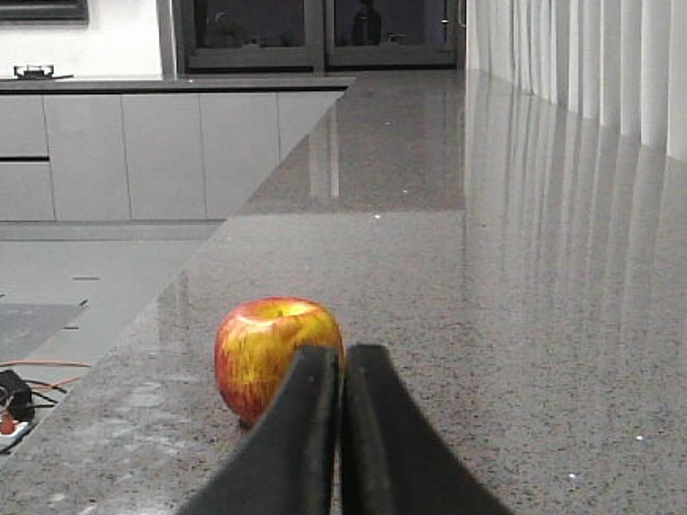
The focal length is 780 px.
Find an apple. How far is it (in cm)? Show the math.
Position in the image: (263, 353)
Opposite edges: (218, 387), (320, 305)
Apparent size = sqrt((320 - 218)^2 + (387 - 305)^2) = 131 px
Real size: about 7.1 cm
Distance from the camera = focal length * real size / apparent size = 780 * 7.1 / 131 = 42.3 cm
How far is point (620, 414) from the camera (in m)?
0.438
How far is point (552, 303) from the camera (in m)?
0.616
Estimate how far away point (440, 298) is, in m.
0.632
